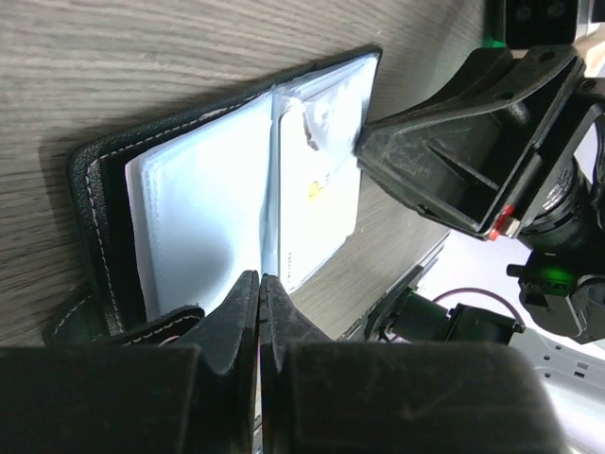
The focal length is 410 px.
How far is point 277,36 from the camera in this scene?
0.425ft

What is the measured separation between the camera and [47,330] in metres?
0.098

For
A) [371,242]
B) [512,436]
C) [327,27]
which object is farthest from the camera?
[371,242]

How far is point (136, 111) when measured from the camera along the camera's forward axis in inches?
3.75

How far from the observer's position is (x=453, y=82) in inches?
9.21

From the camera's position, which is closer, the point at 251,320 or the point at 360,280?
the point at 251,320

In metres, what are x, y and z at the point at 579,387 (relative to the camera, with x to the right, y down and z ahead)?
(0.270, 0.157, 0.422)

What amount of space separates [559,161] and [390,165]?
0.303 ft

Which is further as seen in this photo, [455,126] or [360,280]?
[360,280]

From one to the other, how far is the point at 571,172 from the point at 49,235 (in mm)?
263

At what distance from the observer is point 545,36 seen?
0.245 m

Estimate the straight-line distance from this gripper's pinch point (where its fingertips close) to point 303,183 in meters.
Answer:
0.043

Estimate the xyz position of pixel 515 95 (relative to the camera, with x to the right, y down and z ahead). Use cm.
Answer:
(9.9, -6.2, 20.1)

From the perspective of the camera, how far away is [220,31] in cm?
10.8

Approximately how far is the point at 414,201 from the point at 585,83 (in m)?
0.102

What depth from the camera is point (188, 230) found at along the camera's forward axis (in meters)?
0.121

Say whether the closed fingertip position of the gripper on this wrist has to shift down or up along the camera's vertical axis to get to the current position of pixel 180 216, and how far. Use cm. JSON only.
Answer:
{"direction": "up", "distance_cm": 2.2}

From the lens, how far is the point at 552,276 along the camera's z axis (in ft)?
0.979

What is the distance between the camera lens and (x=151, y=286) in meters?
0.115

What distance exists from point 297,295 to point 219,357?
0.575 feet

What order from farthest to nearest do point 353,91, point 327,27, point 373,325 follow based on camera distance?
point 373,325 > point 353,91 > point 327,27

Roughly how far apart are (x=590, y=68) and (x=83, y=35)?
0.254 metres

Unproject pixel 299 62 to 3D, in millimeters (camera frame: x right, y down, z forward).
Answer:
(-1, -58, 146)

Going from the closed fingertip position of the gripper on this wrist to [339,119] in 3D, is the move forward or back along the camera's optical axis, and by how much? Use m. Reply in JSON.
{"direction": "forward", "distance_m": 0.025}

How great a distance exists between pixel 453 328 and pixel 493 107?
1.239ft

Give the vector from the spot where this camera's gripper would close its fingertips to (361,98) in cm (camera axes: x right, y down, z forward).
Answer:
(4.3, -7.6, 3.8)

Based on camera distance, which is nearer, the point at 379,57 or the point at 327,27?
the point at 327,27
